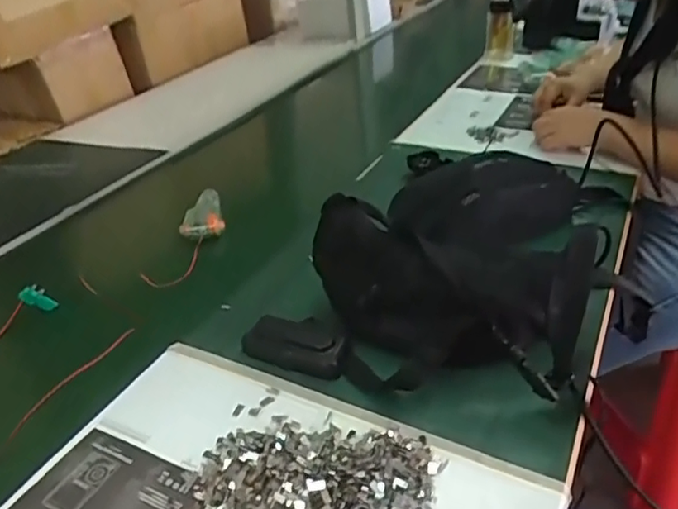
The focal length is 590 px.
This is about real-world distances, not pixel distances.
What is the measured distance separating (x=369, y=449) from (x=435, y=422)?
69 mm

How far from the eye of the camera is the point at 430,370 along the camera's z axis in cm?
52.9

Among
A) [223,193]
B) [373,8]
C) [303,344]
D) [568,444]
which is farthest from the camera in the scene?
[223,193]

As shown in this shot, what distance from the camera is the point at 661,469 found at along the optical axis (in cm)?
112.2

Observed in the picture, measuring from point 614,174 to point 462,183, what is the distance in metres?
0.312

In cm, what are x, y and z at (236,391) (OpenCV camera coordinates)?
(-9.8, 13.0, 55.9)

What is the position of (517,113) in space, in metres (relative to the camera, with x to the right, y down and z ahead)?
(0.365, -0.289, 1.205)

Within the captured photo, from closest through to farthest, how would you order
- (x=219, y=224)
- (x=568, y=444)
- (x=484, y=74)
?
(x=568, y=444), (x=219, y=224), (x=484, y=74)

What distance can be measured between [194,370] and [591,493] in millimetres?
928

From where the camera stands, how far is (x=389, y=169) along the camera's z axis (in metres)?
1.070

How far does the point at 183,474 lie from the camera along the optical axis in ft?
1.600

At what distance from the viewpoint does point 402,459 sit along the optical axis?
1.564 ft

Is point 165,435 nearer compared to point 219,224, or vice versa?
point 165,435

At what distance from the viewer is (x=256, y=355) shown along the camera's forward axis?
1.962 ft

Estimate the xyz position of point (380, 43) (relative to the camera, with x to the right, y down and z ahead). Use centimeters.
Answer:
(13.6, -68.7, 191.2)

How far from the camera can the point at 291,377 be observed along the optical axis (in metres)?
0.571

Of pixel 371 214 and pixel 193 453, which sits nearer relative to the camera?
pixel 193 453

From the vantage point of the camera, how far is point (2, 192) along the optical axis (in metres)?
1.227

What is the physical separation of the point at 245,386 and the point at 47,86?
121.5 centimetres

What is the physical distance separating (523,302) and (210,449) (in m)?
0.313

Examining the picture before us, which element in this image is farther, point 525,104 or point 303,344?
point 525,104

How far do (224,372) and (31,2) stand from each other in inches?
41.84

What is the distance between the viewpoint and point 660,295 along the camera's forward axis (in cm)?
92.4
